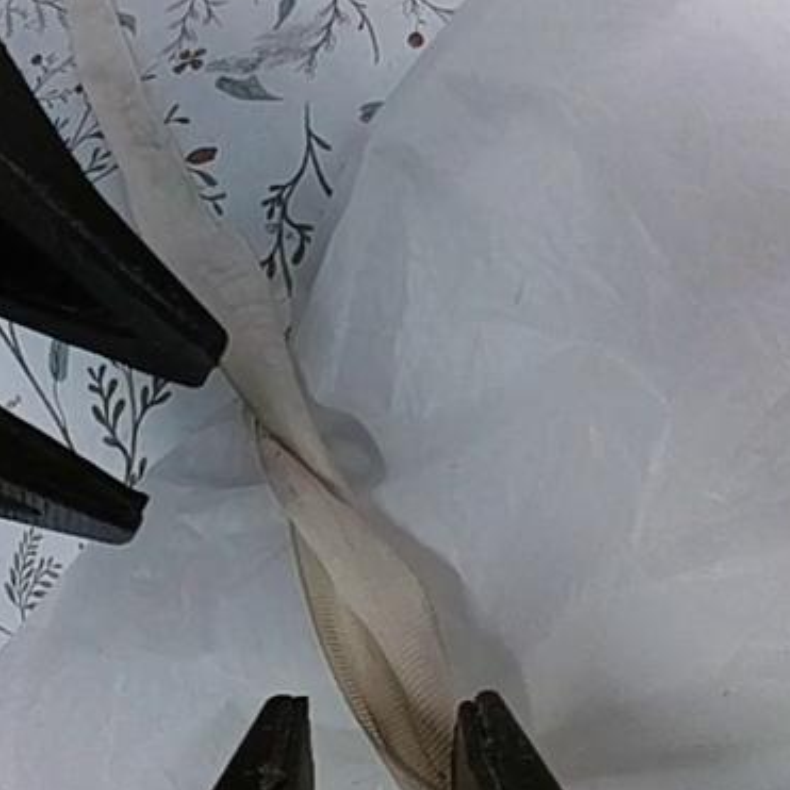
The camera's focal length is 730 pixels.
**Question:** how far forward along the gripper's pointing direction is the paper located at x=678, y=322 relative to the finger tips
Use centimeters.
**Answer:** 3.8 cm.

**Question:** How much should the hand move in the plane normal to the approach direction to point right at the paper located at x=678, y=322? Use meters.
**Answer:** Right by 0.047 m and up by 0.045 m.

